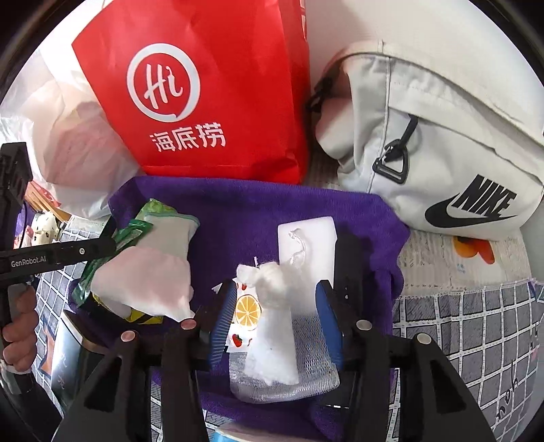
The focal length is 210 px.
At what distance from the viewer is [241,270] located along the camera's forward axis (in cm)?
15.5

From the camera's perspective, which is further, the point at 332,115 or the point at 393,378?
the point at 332,115

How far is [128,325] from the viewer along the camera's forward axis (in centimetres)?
16.5

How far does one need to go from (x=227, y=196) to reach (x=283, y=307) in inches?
5.27

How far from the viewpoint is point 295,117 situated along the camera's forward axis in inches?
6.24

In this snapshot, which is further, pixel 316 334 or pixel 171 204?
pixel 171 204

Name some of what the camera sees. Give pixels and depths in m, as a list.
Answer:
- white flat packet (306, 238): 0.168 m
- purple cloth (238, 204): 0.221 m
- white knotted pouch (272, 323): 0.135 m
- white-pink soft pack (146, 282): 0.138 m
- lemon-print sachet (248, 308): 0.151 m
- grey Nike bag (425, 153): 0.136 m

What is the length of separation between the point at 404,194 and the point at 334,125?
0.307 ft

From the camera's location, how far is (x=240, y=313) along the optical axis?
154 mm

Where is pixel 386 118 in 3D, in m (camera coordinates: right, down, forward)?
(0.094, -0.097, 0.142)

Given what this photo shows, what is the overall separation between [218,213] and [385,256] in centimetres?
17.6

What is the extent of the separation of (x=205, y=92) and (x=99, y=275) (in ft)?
0.56

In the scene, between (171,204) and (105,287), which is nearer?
(105,287)

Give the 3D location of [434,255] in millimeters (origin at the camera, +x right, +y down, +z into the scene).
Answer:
(173, 26, 181)

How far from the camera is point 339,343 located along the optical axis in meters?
0.07

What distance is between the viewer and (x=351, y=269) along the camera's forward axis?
148mm

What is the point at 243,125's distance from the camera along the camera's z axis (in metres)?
0.17

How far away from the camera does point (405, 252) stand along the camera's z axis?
0.19m
